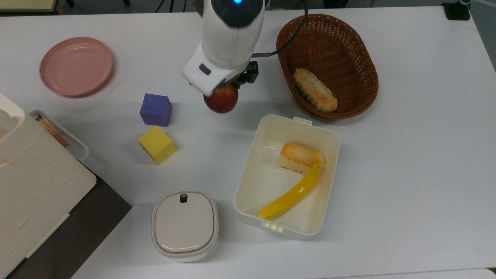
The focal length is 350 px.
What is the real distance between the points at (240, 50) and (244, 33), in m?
0.045
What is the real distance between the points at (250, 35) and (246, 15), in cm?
3.2
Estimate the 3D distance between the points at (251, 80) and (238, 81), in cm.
3.2
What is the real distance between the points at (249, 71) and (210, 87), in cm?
14.9
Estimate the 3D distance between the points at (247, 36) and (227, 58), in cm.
7.4
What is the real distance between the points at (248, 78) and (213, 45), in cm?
23.5
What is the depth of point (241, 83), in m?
0.744
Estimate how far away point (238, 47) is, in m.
0.491
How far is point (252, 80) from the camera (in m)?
0.727
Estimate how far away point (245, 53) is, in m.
0.519
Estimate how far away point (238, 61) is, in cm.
54.9
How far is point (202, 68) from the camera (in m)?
0.570
